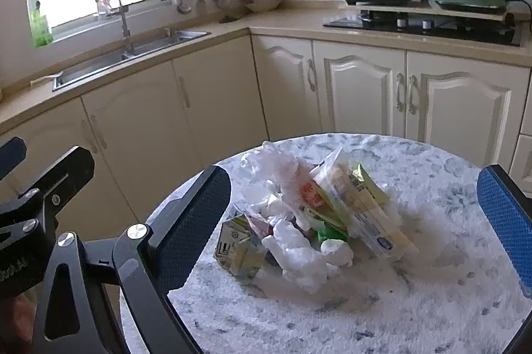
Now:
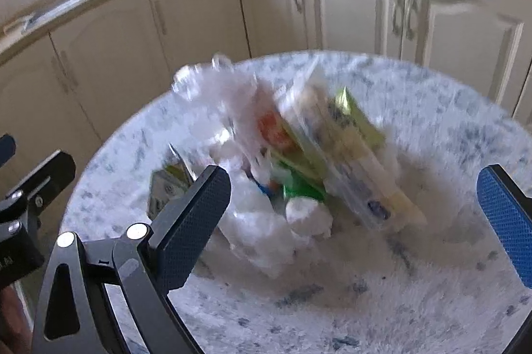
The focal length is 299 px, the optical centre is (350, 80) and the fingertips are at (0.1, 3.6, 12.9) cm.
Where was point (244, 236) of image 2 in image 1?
[294, 263]
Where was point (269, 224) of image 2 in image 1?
[311, 255]
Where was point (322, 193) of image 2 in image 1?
[346, 236]
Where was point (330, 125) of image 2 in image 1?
[351, 189]
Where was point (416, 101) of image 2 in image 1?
[413, 169]
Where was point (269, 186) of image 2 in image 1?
[308, 232]
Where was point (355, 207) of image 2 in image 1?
[369, 242]
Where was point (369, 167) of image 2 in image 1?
[378, 215]
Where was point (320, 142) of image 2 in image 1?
[345, 200]
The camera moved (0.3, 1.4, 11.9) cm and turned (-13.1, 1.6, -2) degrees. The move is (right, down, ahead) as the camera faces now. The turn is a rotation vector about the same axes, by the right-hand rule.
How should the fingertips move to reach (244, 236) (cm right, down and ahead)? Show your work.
Match in image 1: (294, 263)
Lens distortion: too large to triangulate
Depth ~ 18.4 cm
Right of the camera ~ -7.7 cm
Down from the camera ~ 11.3 cm
Offset = (right, down, depth) - fingertips = (-7.7, 11.3, 18.4) - (0.1, 3.6, 12.9) = (-7.8, 7.7, 5.5) cm
Between the fingers? no
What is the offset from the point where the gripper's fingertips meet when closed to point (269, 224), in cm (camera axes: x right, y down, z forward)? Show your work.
Match in image 1: (311, 255)
Lens distortion: too large to triangulate
Depth ~ 19.3 cm
Right of the camera ~ -5.9 cm
Down from the camera ~ 10.4 cm
Offset = (right, down, depth) - fingertips = (-5.9, 10.4, 19.3) - (0.1, 3.6, 12.9) = (-6.0, 6.8, 6.4) cm
Between the fingers? no
